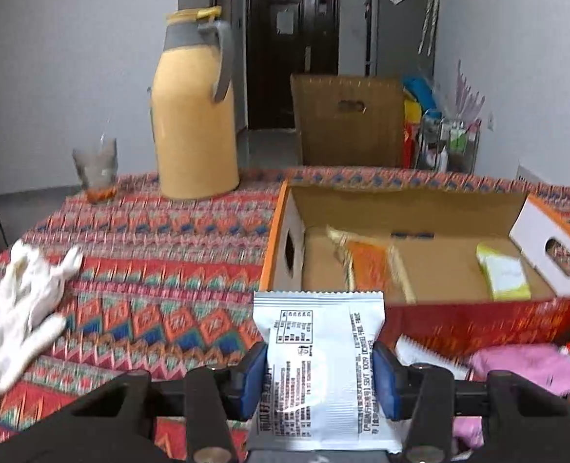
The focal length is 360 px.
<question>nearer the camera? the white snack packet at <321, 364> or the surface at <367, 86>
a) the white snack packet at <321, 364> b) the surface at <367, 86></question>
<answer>a) the white snack packet at <321, 364></answer>
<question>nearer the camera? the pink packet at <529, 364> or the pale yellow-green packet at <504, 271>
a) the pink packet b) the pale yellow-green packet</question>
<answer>a) the pink packet</answer>
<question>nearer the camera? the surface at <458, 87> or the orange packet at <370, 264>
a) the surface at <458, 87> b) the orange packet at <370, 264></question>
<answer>b) the orange packet at <370, 264></answer>
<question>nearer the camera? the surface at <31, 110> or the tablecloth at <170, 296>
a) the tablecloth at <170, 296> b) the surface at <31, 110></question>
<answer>a) the tablecloth at <170, 296></answer>
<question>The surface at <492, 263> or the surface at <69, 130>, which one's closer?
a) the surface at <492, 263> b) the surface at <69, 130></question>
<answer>a) the surface at <492, 263></answer>
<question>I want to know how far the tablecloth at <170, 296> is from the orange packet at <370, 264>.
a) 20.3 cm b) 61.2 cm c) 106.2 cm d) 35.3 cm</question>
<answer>a) 20.3 cm</answer>
